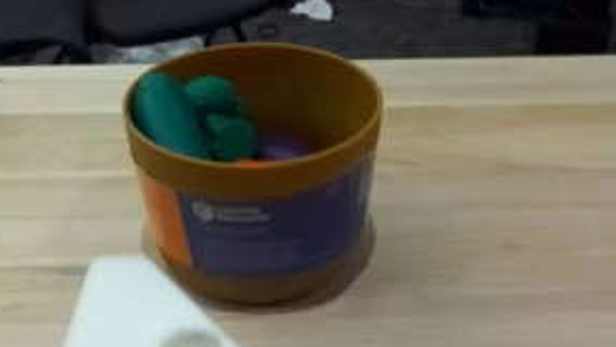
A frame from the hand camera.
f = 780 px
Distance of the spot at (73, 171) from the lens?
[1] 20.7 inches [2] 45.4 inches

1

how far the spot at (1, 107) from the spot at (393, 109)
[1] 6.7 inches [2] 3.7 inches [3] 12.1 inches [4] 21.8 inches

3

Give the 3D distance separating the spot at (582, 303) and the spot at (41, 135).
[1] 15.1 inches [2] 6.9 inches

1

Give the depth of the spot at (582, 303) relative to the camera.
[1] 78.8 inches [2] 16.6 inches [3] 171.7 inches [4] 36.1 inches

2

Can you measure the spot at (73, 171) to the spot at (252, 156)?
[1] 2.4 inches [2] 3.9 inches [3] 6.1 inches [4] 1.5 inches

3

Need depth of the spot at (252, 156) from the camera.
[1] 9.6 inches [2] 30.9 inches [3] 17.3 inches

3

